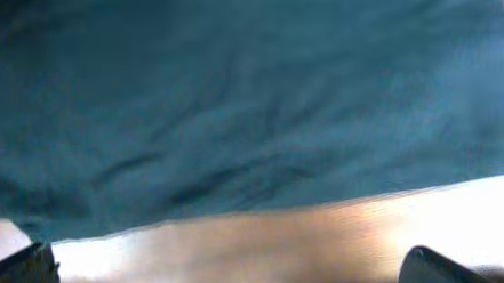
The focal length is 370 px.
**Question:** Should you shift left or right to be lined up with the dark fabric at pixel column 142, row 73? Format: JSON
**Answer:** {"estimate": "left"}

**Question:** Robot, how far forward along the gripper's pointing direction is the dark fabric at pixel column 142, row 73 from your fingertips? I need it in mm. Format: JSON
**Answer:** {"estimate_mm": 235}

